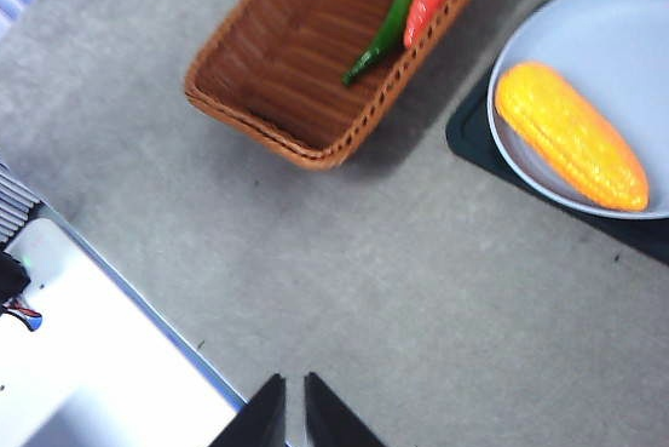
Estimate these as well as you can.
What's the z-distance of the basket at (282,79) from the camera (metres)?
around 0.538 m

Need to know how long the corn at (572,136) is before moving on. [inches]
around 5.3 in

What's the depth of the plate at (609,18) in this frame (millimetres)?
around 429 mm

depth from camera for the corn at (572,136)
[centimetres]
around 37.4 cm

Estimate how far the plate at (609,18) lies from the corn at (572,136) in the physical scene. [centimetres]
around 13.1 cm

